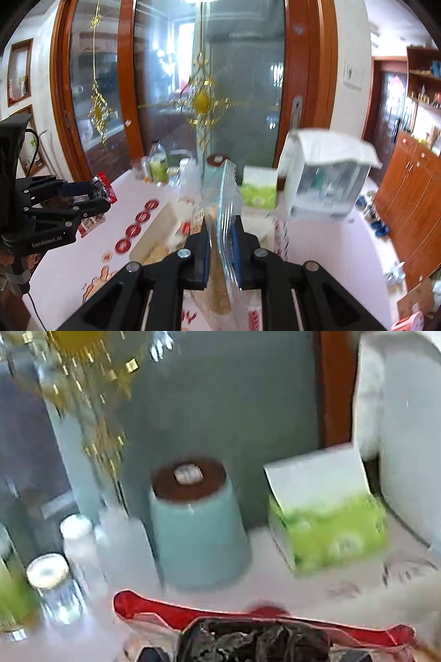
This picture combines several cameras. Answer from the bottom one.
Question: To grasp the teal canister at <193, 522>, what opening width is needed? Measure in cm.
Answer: 10.5 cm

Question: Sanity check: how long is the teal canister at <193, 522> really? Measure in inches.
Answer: 6.3 in

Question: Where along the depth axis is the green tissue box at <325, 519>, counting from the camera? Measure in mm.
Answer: 590 mm

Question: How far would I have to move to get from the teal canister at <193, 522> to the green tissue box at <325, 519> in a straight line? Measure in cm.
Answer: 15.8 cm

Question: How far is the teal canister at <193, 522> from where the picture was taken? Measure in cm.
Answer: 54.7 cm

